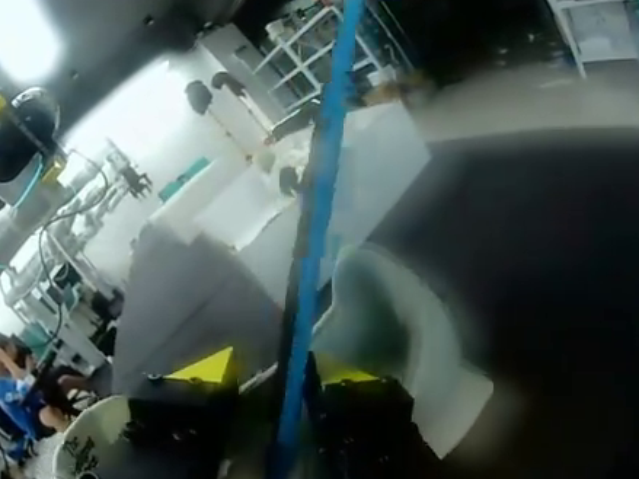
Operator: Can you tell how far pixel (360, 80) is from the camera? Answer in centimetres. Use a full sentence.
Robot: The estimated depth of pixel (360, 80) from the camera is 340.8 cm.
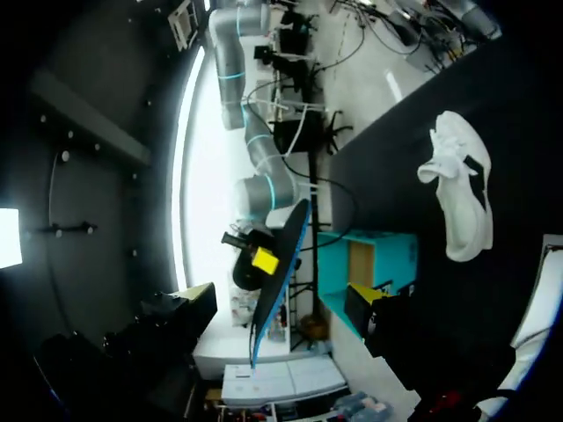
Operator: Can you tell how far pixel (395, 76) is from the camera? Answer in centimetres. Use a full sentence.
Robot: The estimated depth of pixel (395, 76) from the camera is 105.2 cm.
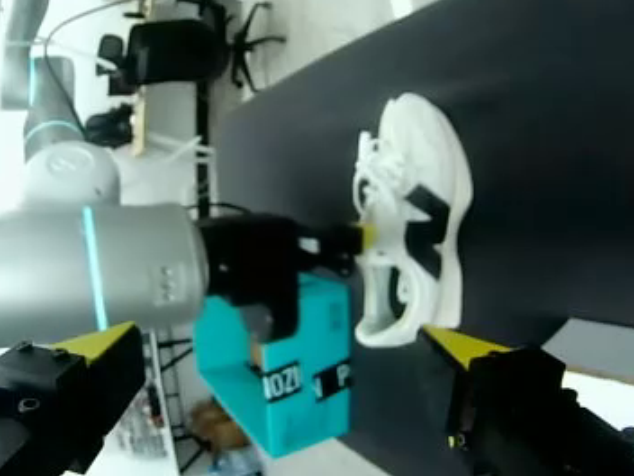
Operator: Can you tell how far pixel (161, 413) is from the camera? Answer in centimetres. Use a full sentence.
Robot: The estimated depth of pixel (161, 413) from the camera is 281.8 cm.
